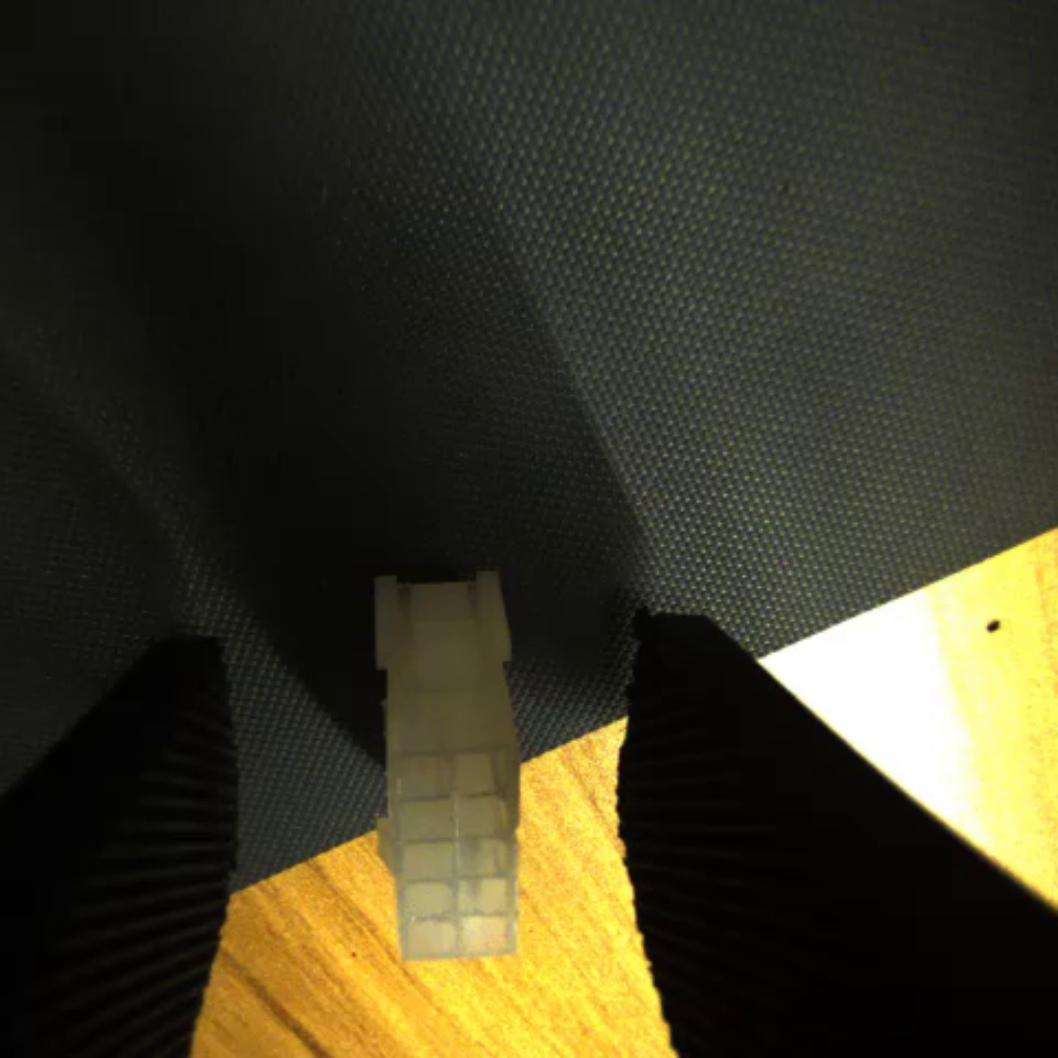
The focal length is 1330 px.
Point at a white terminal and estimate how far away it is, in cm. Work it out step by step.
Position in the image: (430, 754)
Edges: (445, 585), (452, 956)
Span in the image = sqrt((452 - 445)^2 + (956 - 585)^2) = 371 px
Actual span ≈ 3.3 cm
Depth = focal length * actual span / span in the image = 1330 * 3.3 / 371 = 11.8 cm
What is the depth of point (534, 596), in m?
0.131
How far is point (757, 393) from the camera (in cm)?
12.2
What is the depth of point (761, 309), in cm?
11.9
